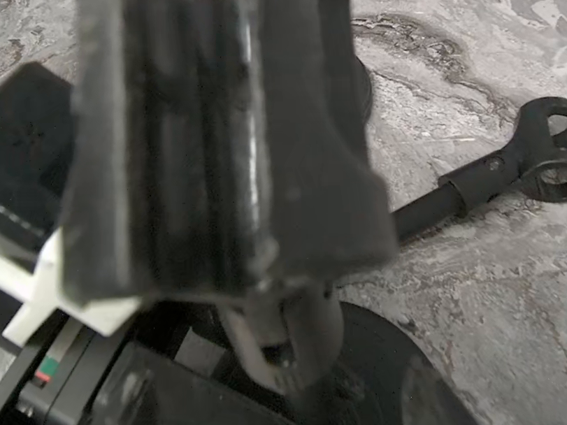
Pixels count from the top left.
Q1. How far back from the lens is point (x=275, y=414)?
A1. I'd estimate 166 mm.

Q2. Which is farther out, point (x=454, y=39) or point (x=507, y=380)?
A2. Point (x=454, y=39), it's more distant.

Q3. How much farther from the viewer is point (x=435, y=261) than point (x=40, y=337)?
A3. Estimated 110 mm.

Q4. Depth to point (x=54, y=8), please.
A4. The camera is 457 mm from point (x=54, y=8).

